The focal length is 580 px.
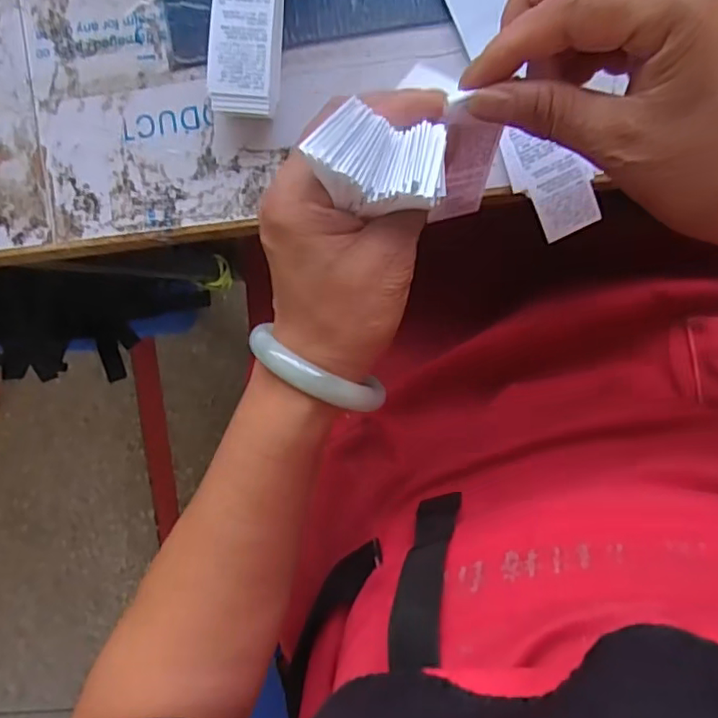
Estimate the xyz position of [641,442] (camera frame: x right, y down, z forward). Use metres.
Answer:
(0.144, 0.042, 0.294)

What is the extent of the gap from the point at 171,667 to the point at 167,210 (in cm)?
23.9

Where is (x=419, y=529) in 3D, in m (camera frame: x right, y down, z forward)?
(0.033, 0.092, 0.311)

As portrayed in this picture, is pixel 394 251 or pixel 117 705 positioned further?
pixel 117 705

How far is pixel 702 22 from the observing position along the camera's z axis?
7.20 inches

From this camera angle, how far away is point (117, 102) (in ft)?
1.073

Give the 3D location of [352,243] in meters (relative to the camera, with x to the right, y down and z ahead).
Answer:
(-0.002, -0.047, 0.235)

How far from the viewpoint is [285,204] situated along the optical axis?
0.748ft

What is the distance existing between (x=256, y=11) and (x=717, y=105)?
214 mm

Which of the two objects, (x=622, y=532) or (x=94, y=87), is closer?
(x=622, y=532)

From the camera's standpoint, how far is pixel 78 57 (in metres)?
0.327

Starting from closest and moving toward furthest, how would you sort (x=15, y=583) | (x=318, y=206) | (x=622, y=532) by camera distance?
(x=318, y=206) < (x=622, y=532) < (x=15, y=583)

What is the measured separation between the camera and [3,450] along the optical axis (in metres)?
1.160

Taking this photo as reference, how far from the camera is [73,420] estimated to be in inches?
44.97

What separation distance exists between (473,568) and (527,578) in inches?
1.04

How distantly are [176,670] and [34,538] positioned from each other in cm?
110.0

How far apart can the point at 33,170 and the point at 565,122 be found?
292 millimetres

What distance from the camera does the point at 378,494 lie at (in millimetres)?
352

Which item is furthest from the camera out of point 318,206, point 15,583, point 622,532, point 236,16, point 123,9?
point 15,583

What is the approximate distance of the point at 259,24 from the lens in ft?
0.943

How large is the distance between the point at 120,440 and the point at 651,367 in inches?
40.63

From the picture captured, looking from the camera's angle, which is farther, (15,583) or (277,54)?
(15,583)

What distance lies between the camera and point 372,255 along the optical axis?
23.7 centimetres
